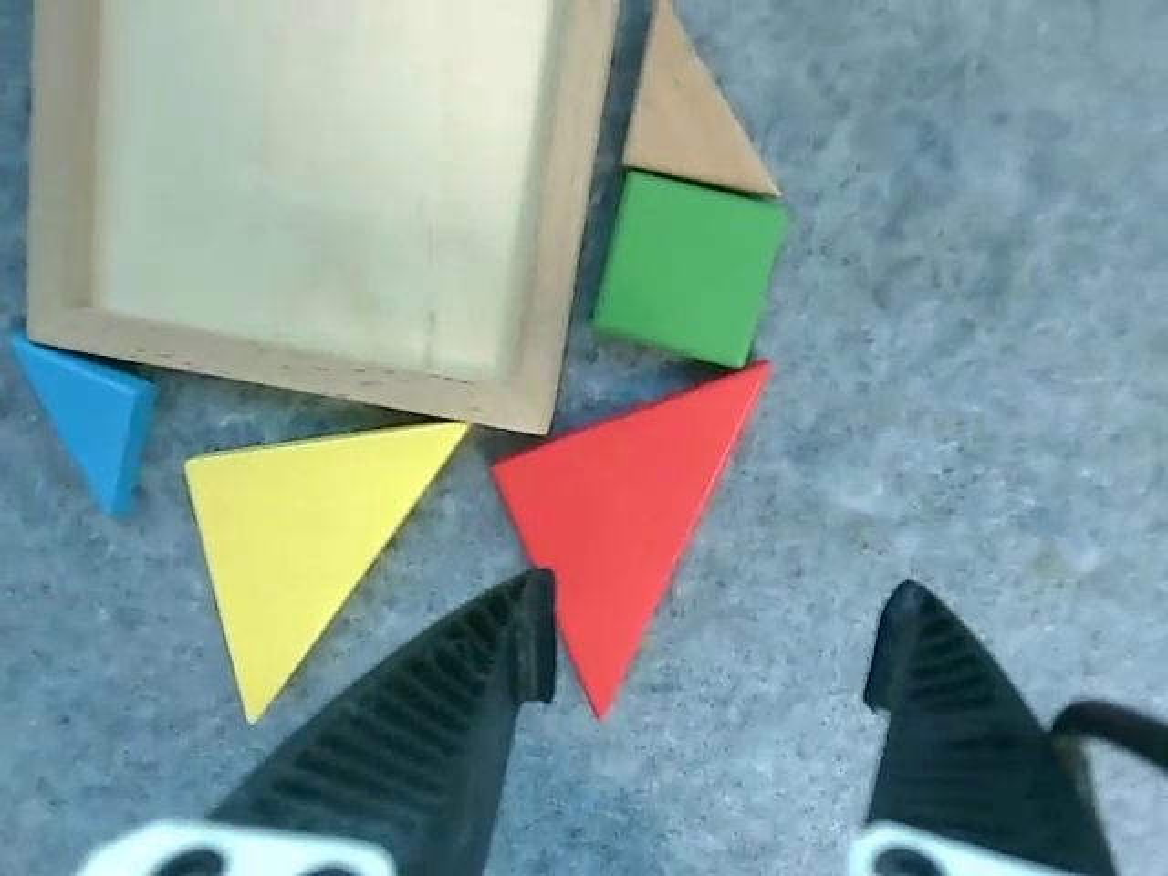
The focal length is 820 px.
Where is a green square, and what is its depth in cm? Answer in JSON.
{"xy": [690, 265], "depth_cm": 17.9}
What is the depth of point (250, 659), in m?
0.199
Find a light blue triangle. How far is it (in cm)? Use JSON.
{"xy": [93, 411], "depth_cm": 18.9}
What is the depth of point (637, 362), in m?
0.192
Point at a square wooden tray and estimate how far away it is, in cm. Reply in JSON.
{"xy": [564, 219], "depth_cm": 17.8}
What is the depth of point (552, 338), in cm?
18.4
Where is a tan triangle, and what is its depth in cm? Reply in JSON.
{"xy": [683, 121], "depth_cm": 17.3}
